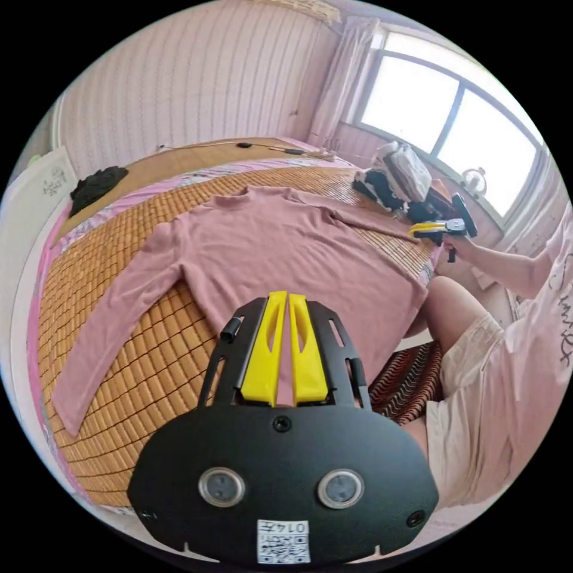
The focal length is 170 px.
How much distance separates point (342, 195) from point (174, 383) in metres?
0.914

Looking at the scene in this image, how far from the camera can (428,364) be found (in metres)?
0.354

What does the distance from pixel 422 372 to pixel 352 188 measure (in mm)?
922

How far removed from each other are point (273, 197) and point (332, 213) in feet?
0.711

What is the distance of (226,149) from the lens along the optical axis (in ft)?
3.017

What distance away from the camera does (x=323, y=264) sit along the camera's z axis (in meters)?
0.415

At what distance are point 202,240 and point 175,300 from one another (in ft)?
0.560

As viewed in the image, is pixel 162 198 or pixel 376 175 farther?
pixel 376 175

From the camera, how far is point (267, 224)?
460 millimetres

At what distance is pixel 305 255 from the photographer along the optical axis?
0.419m

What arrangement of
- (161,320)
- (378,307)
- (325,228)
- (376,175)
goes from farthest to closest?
1. (376,175)
2. (325,228)
3. (378,307)
4. (161,320)

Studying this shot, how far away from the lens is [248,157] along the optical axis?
0.831m

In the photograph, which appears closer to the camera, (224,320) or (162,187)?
(224,320)

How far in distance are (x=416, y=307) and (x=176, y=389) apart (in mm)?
590

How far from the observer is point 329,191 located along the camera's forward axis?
2.301 feet

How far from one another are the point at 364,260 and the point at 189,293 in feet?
1.516

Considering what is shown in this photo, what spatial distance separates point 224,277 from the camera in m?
0.337

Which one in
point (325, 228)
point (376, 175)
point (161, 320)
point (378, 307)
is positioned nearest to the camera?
point (161, 320)

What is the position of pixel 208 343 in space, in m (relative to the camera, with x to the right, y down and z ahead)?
(-0.143, 0.089, 0.269)

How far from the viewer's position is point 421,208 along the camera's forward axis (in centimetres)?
70.7

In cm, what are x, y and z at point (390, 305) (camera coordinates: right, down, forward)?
(26.2, 3.2, 38.8)

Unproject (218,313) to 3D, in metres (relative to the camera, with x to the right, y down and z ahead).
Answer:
(-0.129, 0.037, 0.293)

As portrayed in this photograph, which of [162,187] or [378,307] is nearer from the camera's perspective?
[378,307]
